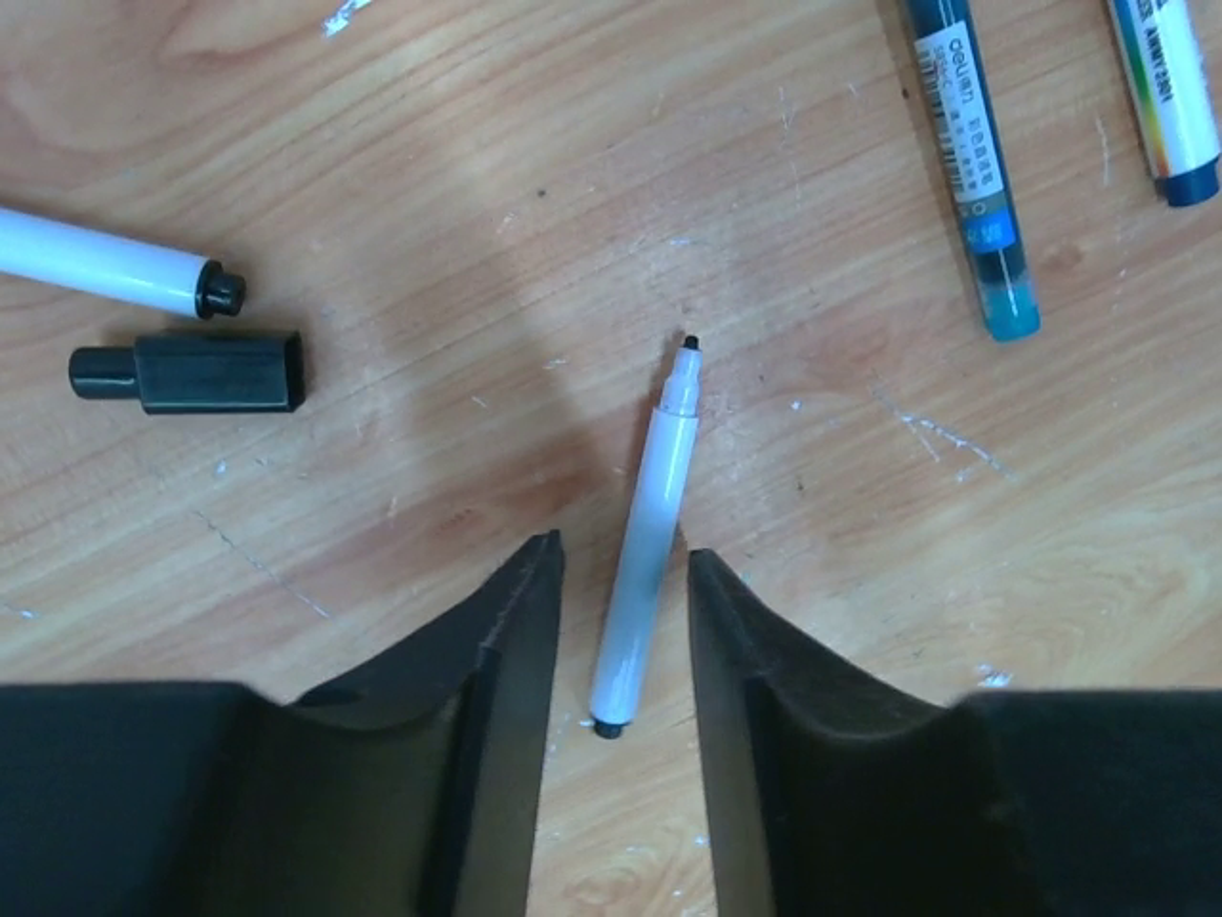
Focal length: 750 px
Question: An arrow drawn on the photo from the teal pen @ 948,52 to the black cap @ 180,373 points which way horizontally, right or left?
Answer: left

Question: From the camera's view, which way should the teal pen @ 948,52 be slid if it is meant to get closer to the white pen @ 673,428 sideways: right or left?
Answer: left

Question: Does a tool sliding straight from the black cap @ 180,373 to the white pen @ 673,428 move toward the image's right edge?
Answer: yes

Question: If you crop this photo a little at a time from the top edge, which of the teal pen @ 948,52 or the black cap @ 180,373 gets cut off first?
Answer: the teal pen

